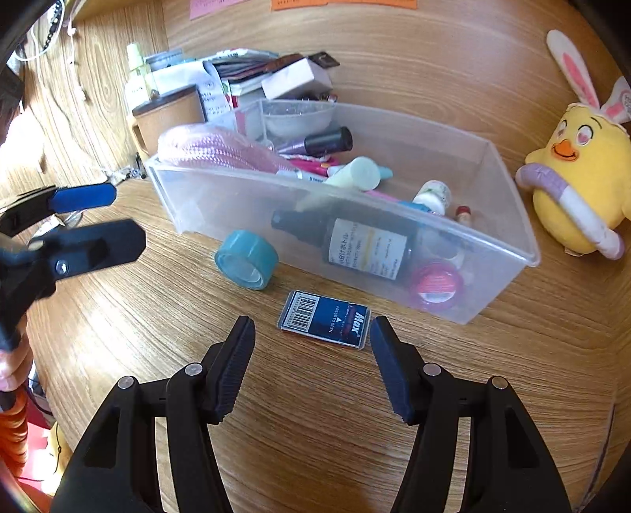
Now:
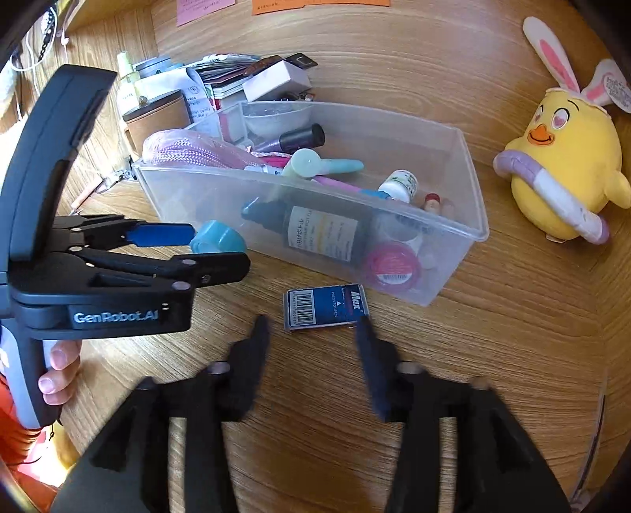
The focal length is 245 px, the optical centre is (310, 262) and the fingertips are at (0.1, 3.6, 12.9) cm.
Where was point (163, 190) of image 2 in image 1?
[180, 192]
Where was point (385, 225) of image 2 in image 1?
[428, 242]
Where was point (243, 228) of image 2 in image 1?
[274, 239]
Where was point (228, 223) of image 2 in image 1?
[257, 232]
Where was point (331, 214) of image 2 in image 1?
[377, 228]
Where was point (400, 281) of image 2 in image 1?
[442, 300]
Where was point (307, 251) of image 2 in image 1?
[349, 267]
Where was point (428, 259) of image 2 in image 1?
[469, 276]
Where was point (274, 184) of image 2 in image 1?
[309, 192]
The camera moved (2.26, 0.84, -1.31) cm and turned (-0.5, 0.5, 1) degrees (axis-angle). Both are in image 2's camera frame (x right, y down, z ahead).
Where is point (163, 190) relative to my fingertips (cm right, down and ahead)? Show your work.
Match in image 1: (180, 192)
Lens distortion: too large to triangulate
Depth by eye ≈ 17.0 cm
Right of the camera ≈ -12.2 cm
Down from the camera ≈ -5.9 cm
Offset = (right, down, depth) − fingertips = (-12.2, -5.9, 17.0) − (0.1, 3.6, 12.9) = (-12.3, -9.5, 4.1) cm
Between the fingers? no
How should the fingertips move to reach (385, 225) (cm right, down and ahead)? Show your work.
Match in image 1: (428, 242)
Lens distortion: too large to triangulate
Depth by eye ≈ 11.1 cm
Right of the camera ≈ 3.6 cm
Down from the camera ≈ -1.7 cm
Offset = (right, down, depth) − fingertips = (3.6, -1.7, 11.1) − (0.1, 3.6, 12.9) = (3.5, -5.3, -1.8) cm
Between the fingers? no
